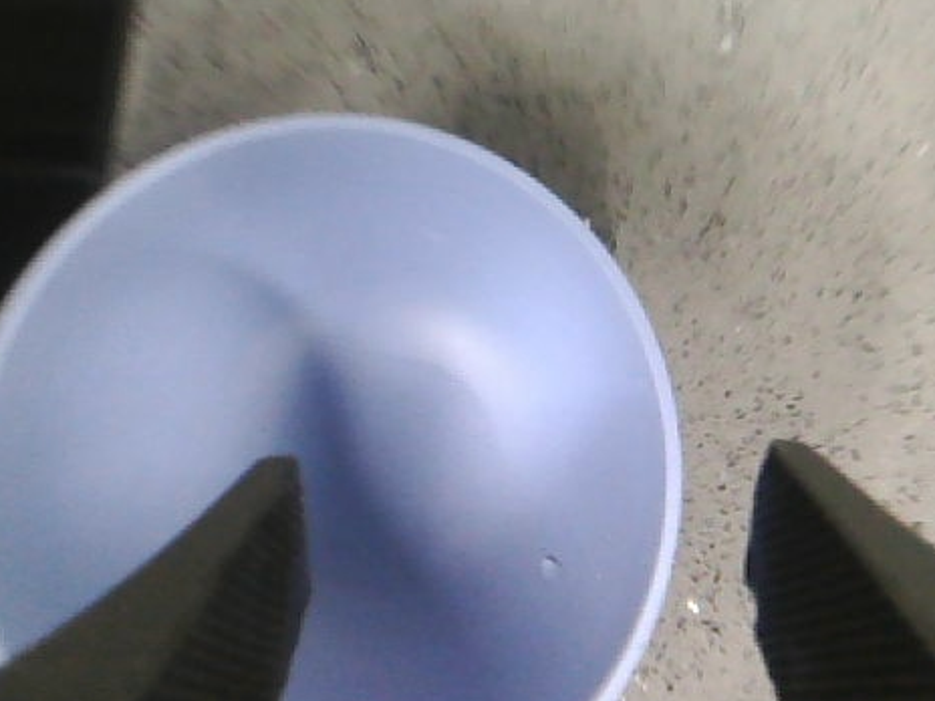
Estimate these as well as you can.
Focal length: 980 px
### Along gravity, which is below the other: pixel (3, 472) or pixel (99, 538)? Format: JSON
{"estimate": "pixel (99, 538)"}

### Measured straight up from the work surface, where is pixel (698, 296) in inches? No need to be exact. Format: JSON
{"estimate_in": 0}

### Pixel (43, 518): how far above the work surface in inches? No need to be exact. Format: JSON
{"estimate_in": 2}

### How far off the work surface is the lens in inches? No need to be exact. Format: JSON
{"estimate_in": 11}

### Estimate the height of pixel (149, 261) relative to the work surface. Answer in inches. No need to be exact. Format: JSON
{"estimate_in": 2}

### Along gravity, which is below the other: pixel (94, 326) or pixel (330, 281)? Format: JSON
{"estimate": "pixel (330, 281)"}

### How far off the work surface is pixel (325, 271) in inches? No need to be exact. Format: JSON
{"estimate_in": 1}

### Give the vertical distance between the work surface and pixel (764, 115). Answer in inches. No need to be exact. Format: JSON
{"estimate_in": 0}

